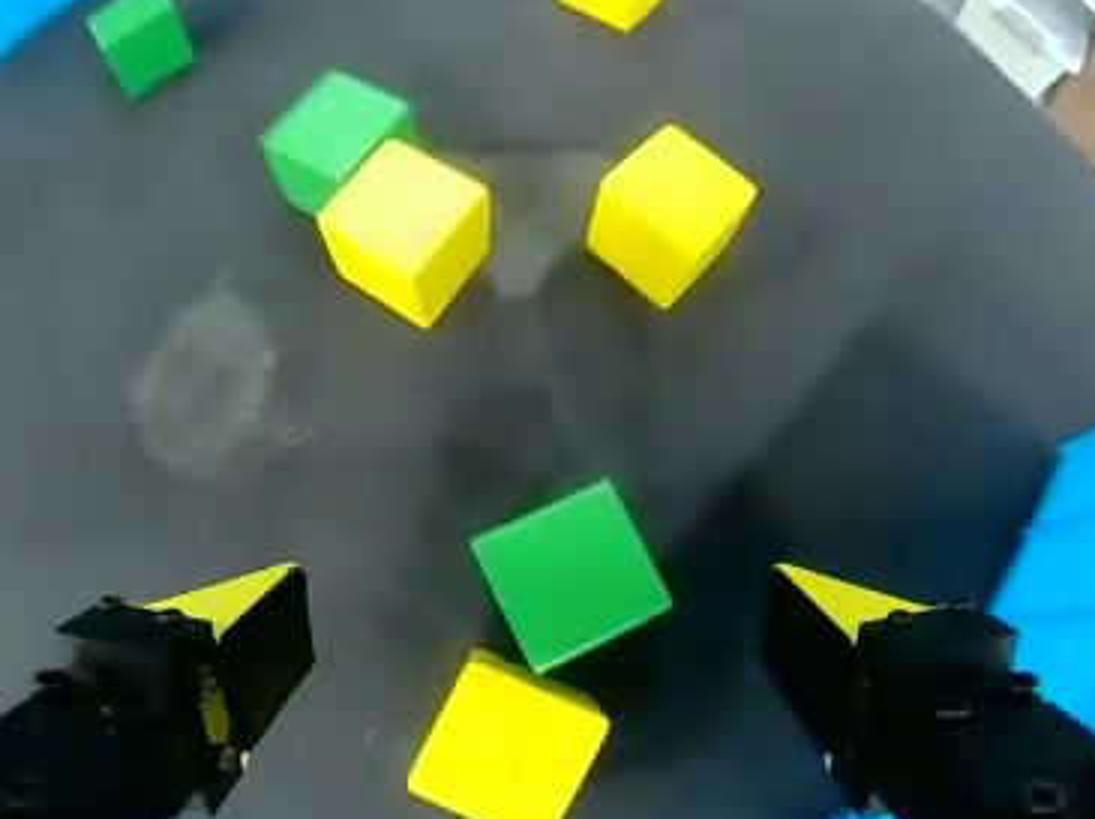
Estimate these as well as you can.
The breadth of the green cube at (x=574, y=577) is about 29 millimeters.
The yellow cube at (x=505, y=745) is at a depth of 99 millimeters.
